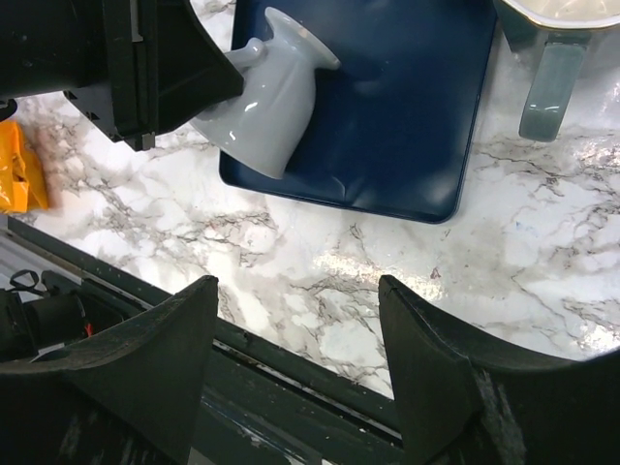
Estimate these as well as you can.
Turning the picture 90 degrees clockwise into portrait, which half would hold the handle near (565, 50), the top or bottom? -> bottom
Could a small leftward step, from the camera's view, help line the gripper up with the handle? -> no
